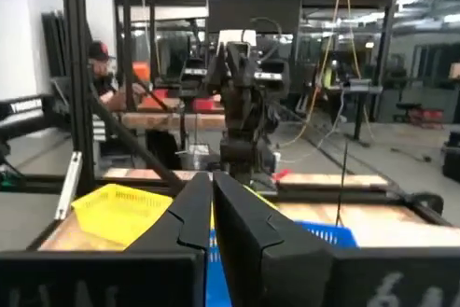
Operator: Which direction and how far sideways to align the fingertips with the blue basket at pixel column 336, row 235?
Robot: Roughly 8.3 in right for the blue basket at pixel column 336, row 235.
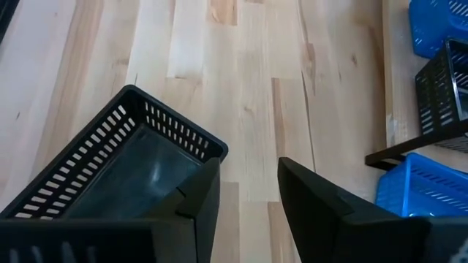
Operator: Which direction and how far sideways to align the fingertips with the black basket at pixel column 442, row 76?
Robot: Roughly 7.7 in right for the black basket at pixel column 442, row 76.
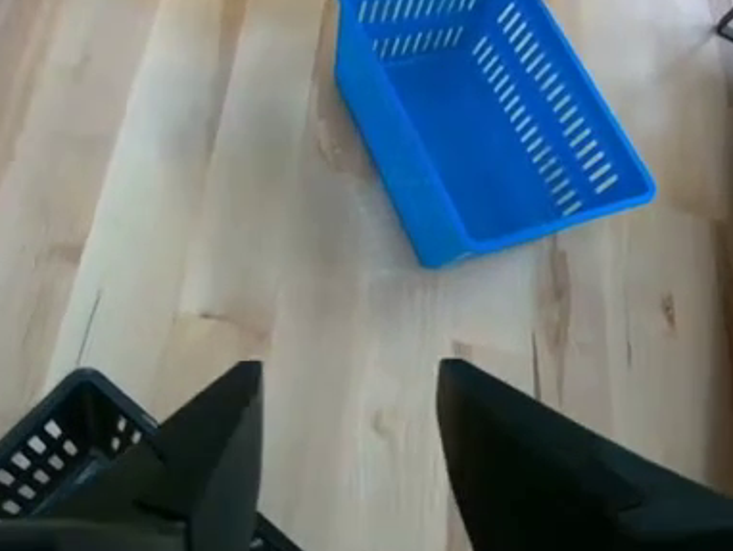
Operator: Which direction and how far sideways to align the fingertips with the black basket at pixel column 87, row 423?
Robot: Roughly 3.5 in left for the black basket at pixel column 87, row 423.
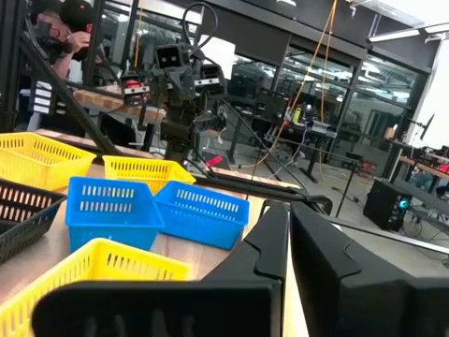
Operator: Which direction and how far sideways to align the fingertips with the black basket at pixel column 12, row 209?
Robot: Roughly 13.2 in left for the black basket at pixel column 12, row 209.
